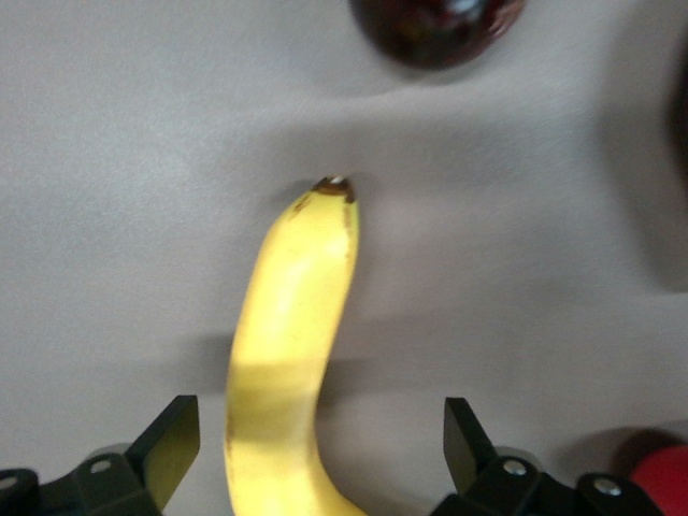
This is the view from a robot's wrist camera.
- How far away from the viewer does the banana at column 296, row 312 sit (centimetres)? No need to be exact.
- 15 cm
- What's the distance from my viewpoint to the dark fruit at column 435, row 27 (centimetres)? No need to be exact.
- 12 cm
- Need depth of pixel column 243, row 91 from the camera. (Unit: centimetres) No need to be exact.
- 16 cm
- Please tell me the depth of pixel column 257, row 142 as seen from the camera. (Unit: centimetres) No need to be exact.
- 17 cm
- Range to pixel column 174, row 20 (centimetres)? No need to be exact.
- 16 cm
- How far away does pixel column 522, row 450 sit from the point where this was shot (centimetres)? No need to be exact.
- 20 cm
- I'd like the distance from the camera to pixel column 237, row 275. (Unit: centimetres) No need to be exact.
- 18 cm
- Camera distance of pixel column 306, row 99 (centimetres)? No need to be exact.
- 16 cm
